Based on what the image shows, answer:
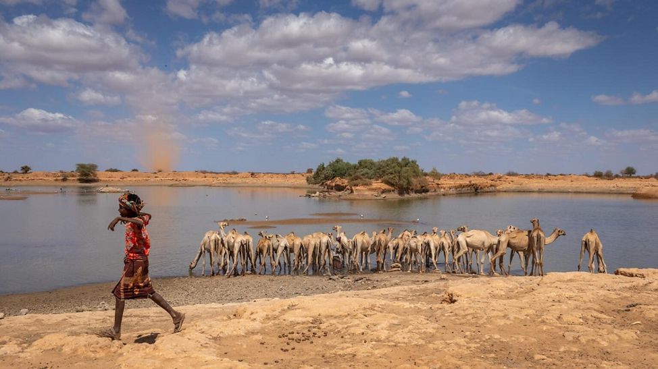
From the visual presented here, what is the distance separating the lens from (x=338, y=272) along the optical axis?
18234 millimetres

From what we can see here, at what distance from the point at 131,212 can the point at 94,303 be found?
7.63 m

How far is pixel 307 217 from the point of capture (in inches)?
1495

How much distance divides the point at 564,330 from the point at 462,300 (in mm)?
2352

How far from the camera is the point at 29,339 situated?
716 centimetres

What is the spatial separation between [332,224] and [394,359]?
26.9 m

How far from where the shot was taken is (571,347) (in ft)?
21.9

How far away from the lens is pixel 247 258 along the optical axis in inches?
719

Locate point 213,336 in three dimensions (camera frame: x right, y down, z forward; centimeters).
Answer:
(-176, 231, 723)

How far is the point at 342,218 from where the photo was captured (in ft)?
123

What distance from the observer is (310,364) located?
6.16 meters

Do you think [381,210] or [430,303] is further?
[381,210]

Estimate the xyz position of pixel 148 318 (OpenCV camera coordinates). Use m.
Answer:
(-3.43, 2.55, 9.05)

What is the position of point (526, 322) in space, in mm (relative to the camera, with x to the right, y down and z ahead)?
(3232, 2265, 7801)

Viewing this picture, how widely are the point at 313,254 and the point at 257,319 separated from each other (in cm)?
990

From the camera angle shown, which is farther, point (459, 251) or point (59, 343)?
point (459, 251)

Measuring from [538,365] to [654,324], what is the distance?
3.15m

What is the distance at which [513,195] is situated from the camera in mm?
71250

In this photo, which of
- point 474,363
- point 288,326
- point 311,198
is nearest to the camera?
point 474,363

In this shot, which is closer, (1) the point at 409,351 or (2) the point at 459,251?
(1) the point at 409,351

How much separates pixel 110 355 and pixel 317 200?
52.6 meters

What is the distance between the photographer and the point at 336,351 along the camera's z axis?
260 inches

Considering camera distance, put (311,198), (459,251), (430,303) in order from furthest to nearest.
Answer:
1. (311,198)
2. (459,251)
3. (430,303)
